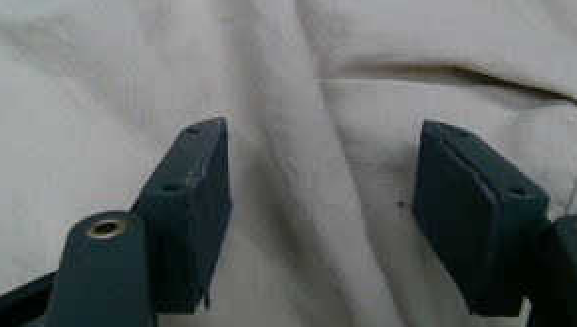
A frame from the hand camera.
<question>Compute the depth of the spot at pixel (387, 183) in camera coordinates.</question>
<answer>11.8cm</answer>
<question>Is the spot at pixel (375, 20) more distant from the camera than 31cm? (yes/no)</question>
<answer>no</answer>
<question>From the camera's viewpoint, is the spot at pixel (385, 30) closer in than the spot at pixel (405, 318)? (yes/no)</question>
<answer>no</answer>
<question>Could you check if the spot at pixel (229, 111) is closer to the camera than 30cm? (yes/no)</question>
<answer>yes</answer>
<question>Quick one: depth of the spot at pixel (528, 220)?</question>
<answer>7.2cm</answer>
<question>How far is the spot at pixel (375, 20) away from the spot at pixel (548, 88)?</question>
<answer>5.4cm</answer>
